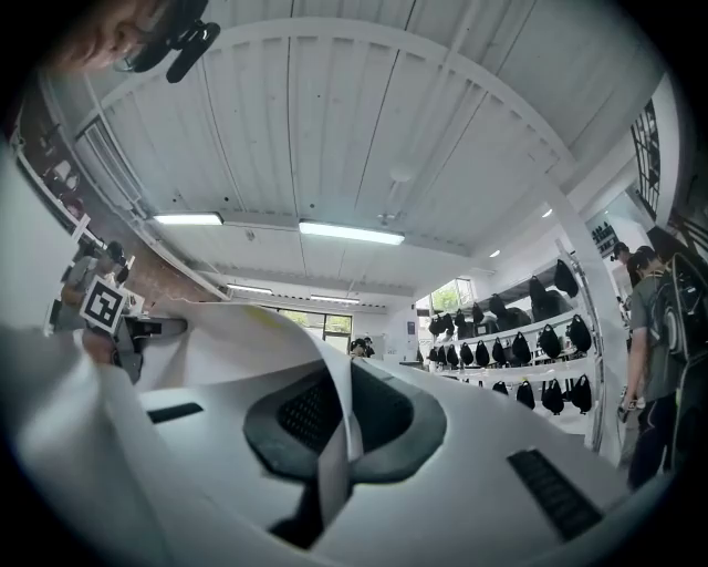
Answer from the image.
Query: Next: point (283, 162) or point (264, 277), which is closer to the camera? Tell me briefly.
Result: Point (283, 162) sits closer.
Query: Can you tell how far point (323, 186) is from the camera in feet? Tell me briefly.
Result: 5.4 ft, roughly.
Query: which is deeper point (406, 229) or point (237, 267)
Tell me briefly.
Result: point (237, 267)
